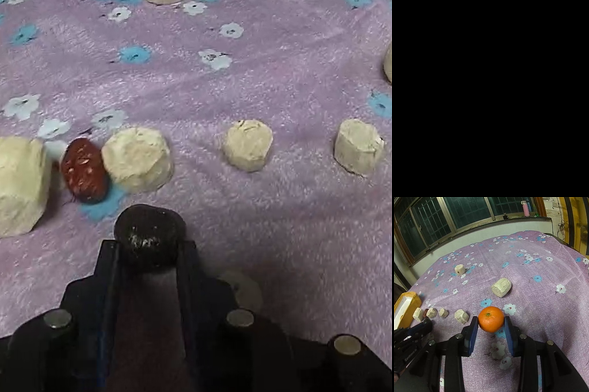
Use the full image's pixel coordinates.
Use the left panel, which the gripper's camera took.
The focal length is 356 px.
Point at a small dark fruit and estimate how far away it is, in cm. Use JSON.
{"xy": [150, 233], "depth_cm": 12.0}
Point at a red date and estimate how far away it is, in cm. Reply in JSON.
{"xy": [84, 170], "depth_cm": 13.9}
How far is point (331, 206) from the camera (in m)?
0.14
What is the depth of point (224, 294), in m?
0.09
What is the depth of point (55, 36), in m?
0.23
